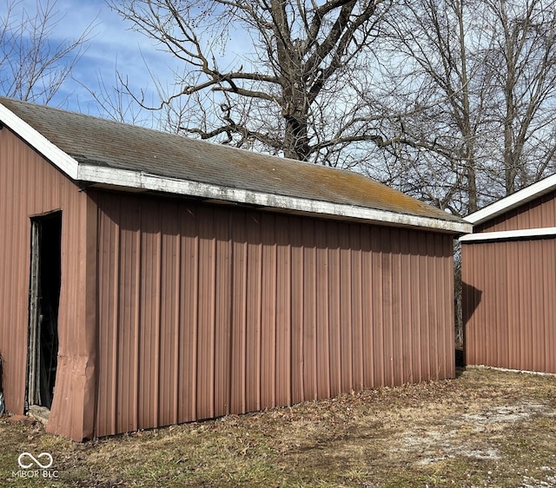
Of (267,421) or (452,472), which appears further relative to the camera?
(267,421)

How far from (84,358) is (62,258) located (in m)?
1.06

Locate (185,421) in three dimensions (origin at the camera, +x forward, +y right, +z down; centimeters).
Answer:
(614, -95, 183)

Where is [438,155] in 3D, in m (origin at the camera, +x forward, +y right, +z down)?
(17.75, 4.76, -2.62)

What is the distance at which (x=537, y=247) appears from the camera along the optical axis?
10305mm

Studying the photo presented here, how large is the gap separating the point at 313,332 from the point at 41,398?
3.27 meters

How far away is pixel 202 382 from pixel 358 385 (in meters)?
2.59

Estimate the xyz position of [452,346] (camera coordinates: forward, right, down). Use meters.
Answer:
(9.52, 2.78, 1.64)

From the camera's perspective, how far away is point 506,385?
9031 millimetres

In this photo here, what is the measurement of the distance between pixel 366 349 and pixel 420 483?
12.4 feet

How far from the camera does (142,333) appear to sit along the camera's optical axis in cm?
590

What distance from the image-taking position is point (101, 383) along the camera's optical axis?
553 centimetres

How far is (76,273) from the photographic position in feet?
18.5

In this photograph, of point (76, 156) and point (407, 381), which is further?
point (407, 381)

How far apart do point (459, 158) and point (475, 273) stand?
676 centimetres

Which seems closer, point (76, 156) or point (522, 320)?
point (76, 156)

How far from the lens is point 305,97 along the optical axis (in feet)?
52.6

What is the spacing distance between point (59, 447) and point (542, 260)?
8276 mm

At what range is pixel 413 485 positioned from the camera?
14.3ft

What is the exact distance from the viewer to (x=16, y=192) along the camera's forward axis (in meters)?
6.90

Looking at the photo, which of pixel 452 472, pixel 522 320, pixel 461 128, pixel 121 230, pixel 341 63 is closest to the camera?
pixel 452 472

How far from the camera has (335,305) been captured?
7.84 m

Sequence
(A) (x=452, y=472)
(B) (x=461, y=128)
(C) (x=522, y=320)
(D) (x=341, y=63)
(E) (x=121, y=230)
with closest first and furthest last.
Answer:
(A) (x=452, y=472) → (E) (x=121, y=230) → (C) (x=522, y=320) → (D) (x=341, y=63) → (B) (x=461, y=128)
